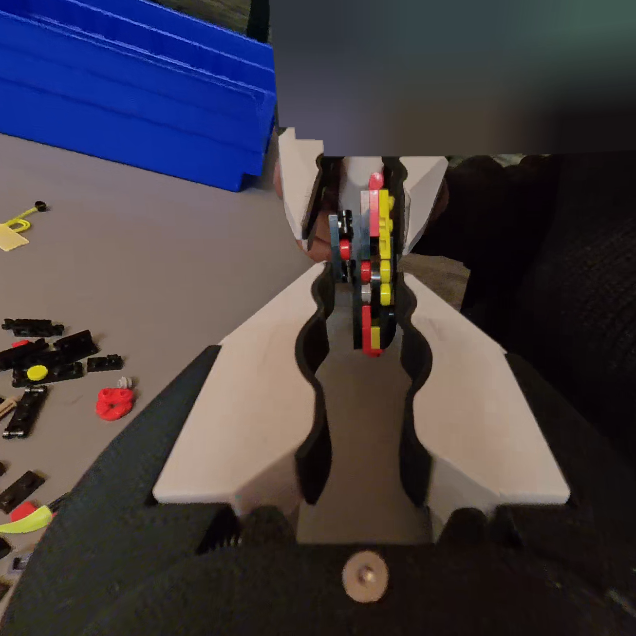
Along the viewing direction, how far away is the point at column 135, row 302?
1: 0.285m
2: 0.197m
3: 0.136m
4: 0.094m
1
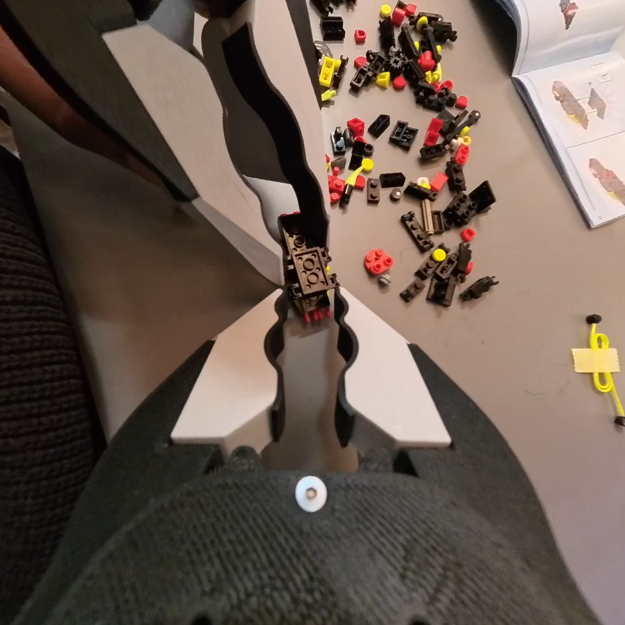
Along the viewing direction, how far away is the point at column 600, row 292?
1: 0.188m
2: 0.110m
1
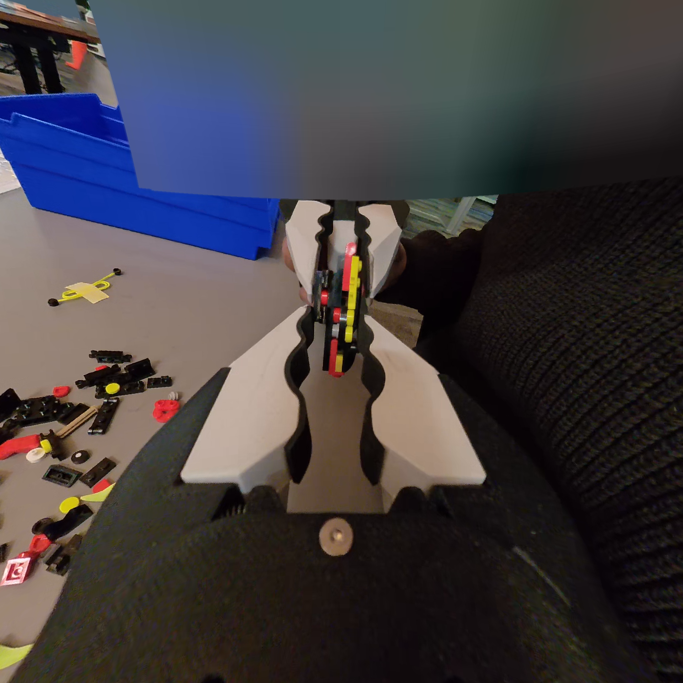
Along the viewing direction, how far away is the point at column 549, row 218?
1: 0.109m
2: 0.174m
2
